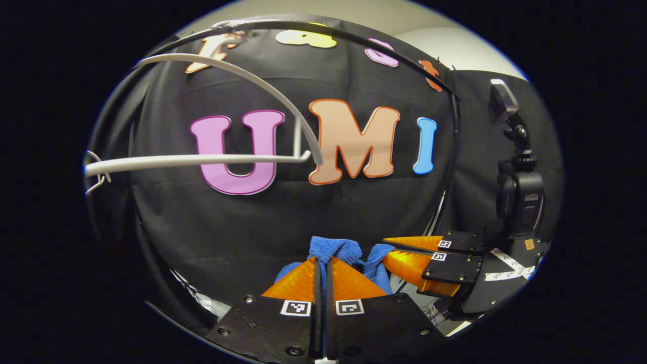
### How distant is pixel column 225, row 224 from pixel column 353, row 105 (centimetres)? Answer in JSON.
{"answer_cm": 62}

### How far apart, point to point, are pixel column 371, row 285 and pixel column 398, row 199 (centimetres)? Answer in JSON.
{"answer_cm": 58}

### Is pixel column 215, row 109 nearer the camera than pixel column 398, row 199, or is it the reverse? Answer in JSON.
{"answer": "pixel column 215, row 109"}

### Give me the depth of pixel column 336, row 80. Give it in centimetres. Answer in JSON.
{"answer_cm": 41}

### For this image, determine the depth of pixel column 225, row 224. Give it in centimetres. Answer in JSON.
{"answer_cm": 48}

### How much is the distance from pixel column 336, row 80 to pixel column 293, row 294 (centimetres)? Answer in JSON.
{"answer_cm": 57}

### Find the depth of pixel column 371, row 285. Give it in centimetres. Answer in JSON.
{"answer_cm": 9}

